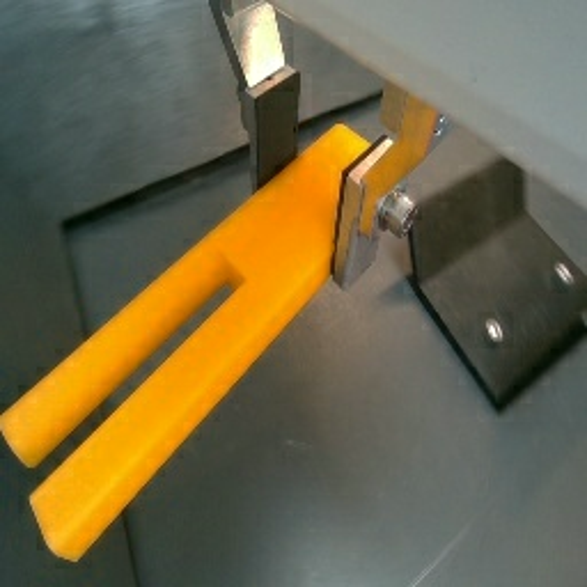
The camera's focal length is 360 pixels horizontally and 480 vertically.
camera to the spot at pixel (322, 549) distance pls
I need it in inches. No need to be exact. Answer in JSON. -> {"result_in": 7}
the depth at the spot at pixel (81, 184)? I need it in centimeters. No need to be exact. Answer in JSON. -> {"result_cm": 25}
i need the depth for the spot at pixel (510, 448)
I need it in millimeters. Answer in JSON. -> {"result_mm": 209}
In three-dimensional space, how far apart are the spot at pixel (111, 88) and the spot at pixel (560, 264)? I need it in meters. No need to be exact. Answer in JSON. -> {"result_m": 0.33}
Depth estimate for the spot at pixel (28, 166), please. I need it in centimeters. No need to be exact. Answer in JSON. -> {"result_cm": 24}
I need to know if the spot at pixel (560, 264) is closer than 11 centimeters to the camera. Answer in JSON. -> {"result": false}
